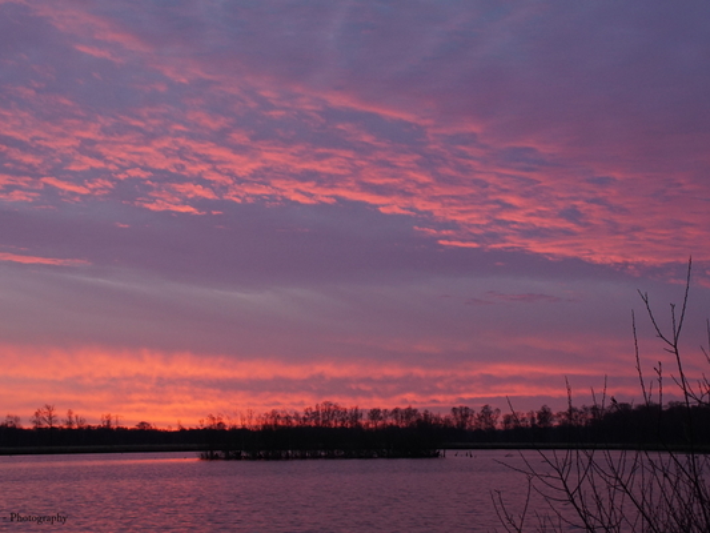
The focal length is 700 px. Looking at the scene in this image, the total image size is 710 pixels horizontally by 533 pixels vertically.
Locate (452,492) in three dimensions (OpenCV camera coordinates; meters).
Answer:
(7.82, 18.16, 56.14)

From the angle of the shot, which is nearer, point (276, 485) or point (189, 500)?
point (189, 500)

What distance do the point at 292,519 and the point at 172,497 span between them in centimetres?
1933

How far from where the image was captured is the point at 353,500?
164ft

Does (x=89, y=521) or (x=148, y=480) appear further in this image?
(x=148, y=480)

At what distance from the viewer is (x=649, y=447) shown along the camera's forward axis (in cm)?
984

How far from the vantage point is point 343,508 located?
148ft

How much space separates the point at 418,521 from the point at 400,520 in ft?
4.35

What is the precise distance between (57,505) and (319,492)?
19.8 m

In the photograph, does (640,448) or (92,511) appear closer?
(640,448)

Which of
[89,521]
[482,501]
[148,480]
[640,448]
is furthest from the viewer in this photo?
[148,480]

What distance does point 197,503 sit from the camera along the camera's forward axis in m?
51.3

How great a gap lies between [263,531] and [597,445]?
31126 millimetres

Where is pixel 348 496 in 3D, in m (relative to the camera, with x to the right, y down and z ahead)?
(-0.51, 17.48, 53.03)

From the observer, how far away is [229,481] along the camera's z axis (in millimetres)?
72519

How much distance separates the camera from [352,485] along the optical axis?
6310 cm

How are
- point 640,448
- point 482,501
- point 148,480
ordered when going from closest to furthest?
point 640,448
point 482,501
point 148,480

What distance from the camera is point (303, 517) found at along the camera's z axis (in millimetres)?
40884

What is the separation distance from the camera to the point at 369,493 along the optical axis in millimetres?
55328

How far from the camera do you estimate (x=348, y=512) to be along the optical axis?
43.1 metres

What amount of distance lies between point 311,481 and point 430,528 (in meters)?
35.0

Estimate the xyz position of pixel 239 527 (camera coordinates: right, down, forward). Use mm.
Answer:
(-6329, 14208, 37980)

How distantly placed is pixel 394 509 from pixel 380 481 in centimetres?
2426
